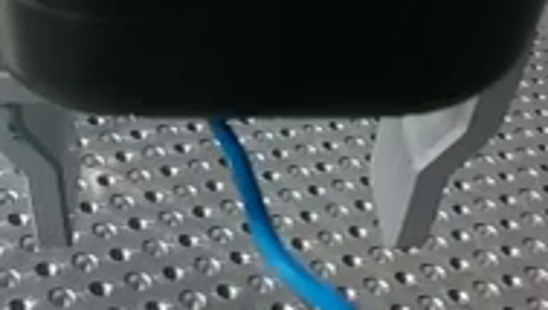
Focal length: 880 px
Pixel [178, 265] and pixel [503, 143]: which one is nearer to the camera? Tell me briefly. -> Measured from the camera, the closer of pixel [178, 265] and pixel [503, 143] is pixel [178, 265].
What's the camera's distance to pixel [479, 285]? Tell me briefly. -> The estimated depth of pixel [479, 285] from the camera is 34.9 centimetres.
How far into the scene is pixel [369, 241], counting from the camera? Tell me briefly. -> Pixel [369, 241] is at a depth of 35.4 centimetres.
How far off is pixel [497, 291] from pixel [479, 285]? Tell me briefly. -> The real-world distance between pixel [479, 285] and pixel [497, 291] is approximately 0.6 centimetres.
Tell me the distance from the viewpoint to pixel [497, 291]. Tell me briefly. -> The estimated depth of pixel [497, 291] from the camera is 34.8 centimetres.
